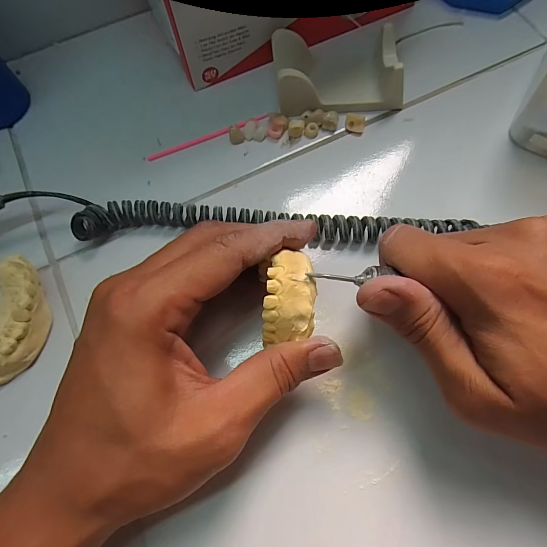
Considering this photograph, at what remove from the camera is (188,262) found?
144 mm

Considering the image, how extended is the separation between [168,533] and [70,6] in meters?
0.463

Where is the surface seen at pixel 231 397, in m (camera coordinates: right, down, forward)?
(-0.018, 0.052, 0.142)

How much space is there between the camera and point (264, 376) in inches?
5.89

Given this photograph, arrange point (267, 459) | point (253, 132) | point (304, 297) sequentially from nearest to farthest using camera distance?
point (304, 297) → point (267, 459) → point (253, 132)

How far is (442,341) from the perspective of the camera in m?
0.142

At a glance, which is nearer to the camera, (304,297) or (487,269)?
(487,269)

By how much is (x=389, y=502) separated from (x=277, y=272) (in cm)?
13.0

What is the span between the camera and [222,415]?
13.6 cm

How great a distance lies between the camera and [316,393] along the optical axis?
0.191 m

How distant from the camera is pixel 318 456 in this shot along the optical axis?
0.182 m

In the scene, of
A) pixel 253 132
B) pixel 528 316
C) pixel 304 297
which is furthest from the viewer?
pixel 253 132

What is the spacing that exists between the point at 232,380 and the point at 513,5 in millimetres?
359

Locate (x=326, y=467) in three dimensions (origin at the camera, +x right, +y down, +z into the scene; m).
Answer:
(0.028, 0.102, 0.180)

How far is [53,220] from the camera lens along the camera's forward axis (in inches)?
9.18

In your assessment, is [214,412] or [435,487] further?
[435,487]

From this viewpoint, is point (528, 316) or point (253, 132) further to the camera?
point (253, 132)

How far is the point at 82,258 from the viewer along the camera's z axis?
22.4 cm

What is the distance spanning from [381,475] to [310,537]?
1.82 inches

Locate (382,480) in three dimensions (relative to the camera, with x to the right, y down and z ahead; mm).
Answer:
(56, 107, 176)

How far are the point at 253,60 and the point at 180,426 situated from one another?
9.99 inches

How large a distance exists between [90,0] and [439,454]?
507 millimetres

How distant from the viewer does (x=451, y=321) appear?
14.5 cm
